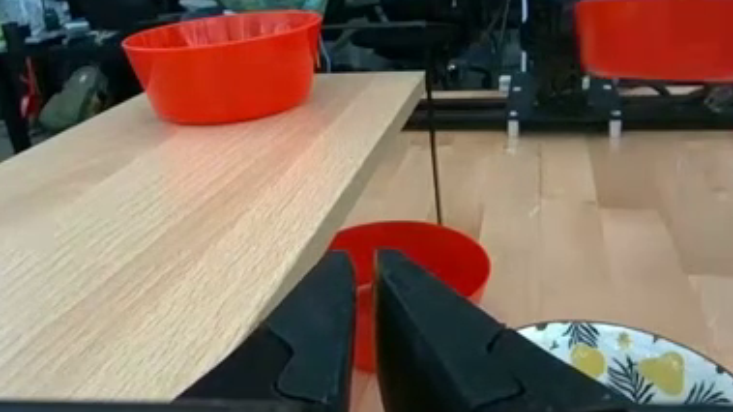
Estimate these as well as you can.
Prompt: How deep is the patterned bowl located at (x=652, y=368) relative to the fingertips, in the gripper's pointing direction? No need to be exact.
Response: About 14 centimeters

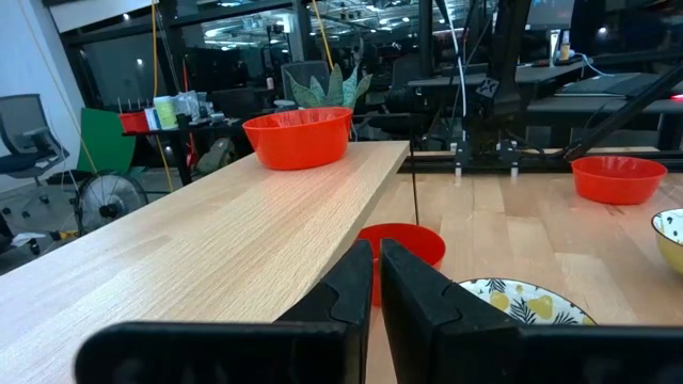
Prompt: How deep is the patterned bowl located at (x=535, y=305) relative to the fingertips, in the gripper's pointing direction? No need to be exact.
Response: About 14 centimeters

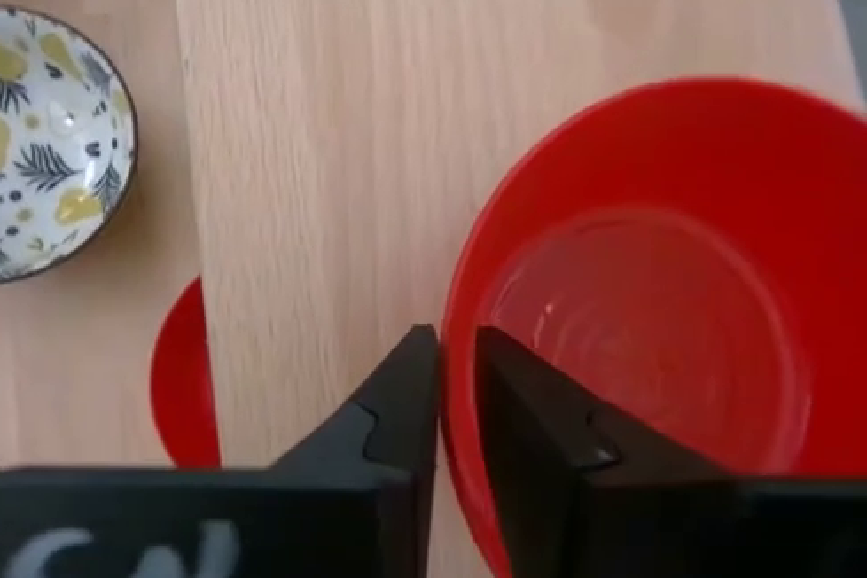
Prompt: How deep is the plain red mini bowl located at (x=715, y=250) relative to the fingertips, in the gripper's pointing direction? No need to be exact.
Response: About 4 centimeters

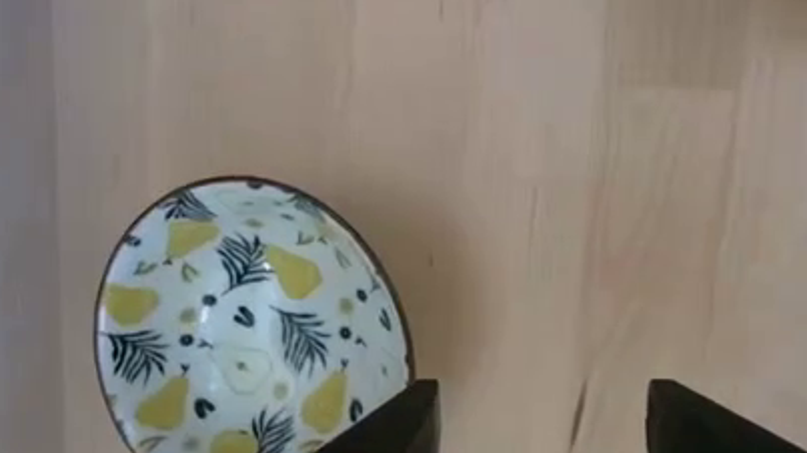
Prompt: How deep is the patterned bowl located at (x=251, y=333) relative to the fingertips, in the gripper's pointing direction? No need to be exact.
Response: About 15 centimeters

